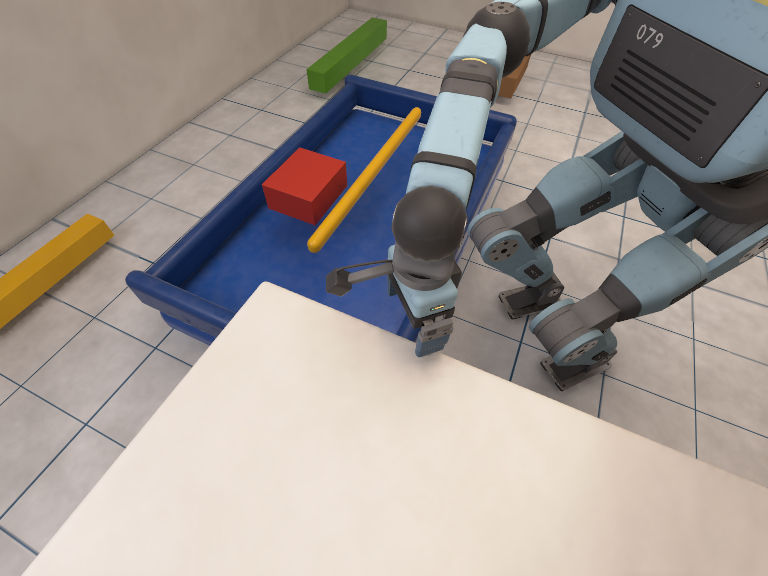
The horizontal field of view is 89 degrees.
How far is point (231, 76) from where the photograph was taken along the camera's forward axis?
7.999 ft

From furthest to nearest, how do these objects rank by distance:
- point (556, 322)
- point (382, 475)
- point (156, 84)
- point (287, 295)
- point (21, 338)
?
1. point (156, 84)
2. point (21, 338)
3. point (556, 322)
4. point (287, 295)
5. point (382, 475)

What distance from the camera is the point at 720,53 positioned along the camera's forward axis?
577 millimetres

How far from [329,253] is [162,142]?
4.733 ft

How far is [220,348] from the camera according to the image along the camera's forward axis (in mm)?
528

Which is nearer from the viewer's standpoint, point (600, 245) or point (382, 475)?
point (382, 475)

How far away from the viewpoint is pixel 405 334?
1.063m

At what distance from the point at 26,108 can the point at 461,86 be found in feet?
6.264

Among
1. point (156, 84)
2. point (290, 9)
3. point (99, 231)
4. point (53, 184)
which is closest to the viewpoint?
point (99, 231)

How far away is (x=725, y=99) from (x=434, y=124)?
49.3cm

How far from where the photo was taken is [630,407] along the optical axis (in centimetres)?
131.8

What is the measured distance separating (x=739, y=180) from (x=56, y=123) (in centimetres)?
234.6

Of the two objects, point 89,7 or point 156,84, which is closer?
point 89,7

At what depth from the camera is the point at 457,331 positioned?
1476 mm

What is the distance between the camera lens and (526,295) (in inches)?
60.19

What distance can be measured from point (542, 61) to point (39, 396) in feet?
11.300

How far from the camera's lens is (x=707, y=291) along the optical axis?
1622mm

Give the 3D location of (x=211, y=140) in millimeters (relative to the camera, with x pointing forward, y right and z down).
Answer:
(2163, -962, -822)

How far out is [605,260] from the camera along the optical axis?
5.609ft

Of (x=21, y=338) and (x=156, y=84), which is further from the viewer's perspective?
(x=156, y=84)

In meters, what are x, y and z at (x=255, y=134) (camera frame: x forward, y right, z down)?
(2.208, -0.731, -0.874)

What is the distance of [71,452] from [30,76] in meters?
1.437

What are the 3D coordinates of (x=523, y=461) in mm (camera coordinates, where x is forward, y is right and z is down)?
(453, 163, 202)
